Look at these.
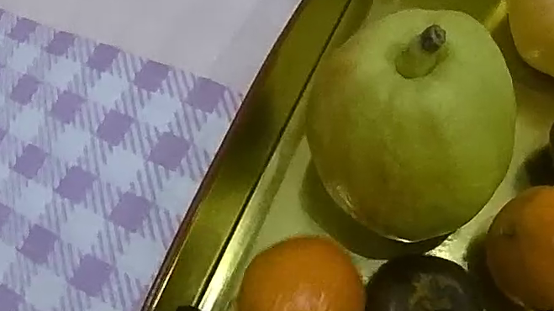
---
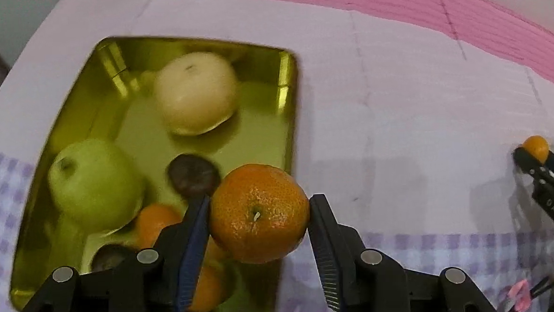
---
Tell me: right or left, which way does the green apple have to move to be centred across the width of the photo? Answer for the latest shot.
right

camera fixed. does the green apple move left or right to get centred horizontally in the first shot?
left

